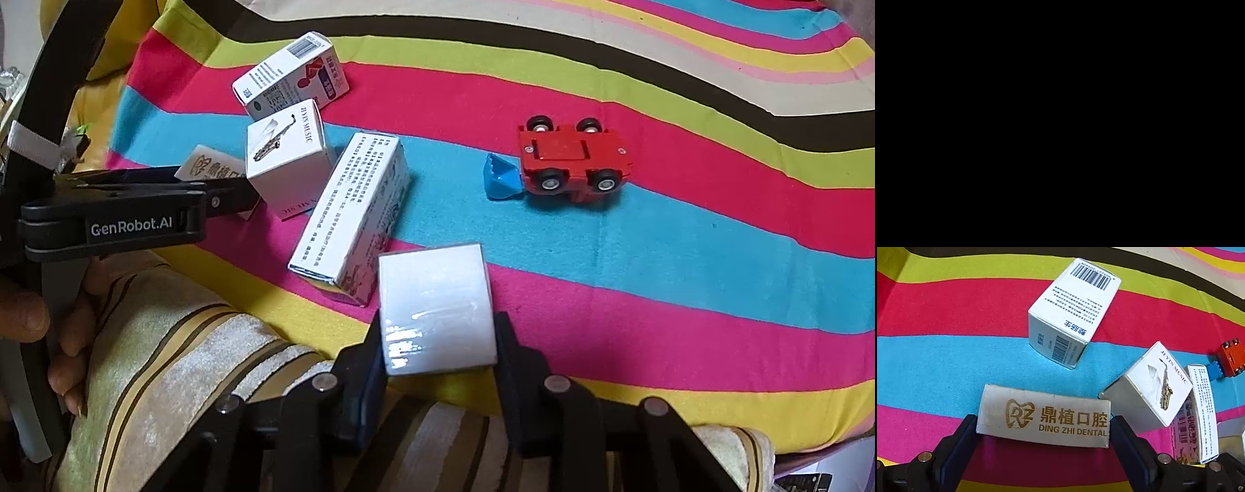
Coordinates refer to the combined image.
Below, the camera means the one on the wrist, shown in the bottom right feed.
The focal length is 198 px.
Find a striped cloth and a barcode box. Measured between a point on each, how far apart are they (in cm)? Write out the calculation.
Striped cloth: at (919, 359), depth: about 13.4 cm
Barcode box: at (1073, 311), depth: about 11.2 cm
Offset in the image plane: about 11.8 cm
Depth offset = 13.4 - 11.2 = 2.2 cm
Total distance = sqrt(offset in the image plane^2 + depth offset^2) = sqrt(11.8^2 + 2.2^2) = 12.0 cm
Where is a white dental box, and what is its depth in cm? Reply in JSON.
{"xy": [1044, 417], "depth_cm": 10.7}
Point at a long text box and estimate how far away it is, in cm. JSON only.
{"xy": [1202, 414], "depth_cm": 9.9}
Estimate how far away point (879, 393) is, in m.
0.118
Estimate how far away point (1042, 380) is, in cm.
13.6
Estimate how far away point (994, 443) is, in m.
0.116
